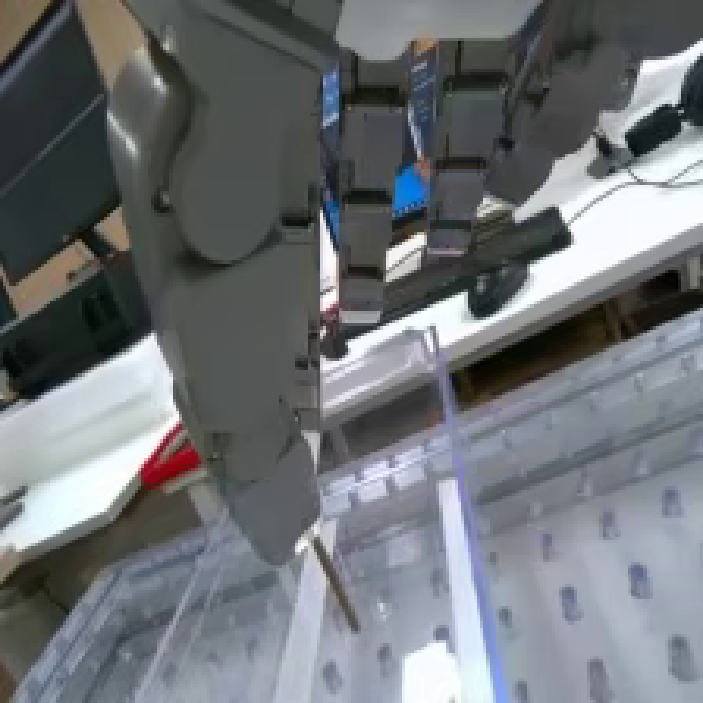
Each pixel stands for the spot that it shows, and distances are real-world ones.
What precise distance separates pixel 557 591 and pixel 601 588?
0.016 m

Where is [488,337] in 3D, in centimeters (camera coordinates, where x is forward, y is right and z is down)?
(56.3, 17.3, -1.2)

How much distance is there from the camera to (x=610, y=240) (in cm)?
59.1

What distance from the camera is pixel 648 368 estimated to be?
0.242 metres

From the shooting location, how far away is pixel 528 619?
165mm

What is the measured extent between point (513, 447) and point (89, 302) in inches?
38.42

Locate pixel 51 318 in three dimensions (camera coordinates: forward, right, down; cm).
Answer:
(98.1, -70.0, -5.4)

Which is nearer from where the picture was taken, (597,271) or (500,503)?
(500,503)

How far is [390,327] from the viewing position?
73.8 cm

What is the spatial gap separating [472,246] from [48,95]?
97.1 cm

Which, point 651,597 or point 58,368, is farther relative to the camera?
point 58,368

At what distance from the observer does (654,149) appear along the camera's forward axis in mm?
807

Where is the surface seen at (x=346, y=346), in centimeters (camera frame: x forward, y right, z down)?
(73.9, -1.6, -0.4)

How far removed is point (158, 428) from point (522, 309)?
2.478 feet

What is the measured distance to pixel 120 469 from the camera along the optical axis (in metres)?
0.824

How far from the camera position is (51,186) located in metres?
1.028

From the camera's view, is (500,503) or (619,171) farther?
(619,171)

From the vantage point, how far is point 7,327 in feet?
3.355

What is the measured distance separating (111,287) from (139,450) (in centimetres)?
27.9

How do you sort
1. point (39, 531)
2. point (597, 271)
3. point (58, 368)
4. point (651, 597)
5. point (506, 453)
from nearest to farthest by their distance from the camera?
point (651, 597), point (506, 453), point (597, 271), point (39, 531), point (58, 368)

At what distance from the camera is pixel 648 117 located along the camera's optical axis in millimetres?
849

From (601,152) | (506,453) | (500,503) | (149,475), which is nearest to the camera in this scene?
(500,503)

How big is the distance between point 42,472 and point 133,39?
2162 millimetres
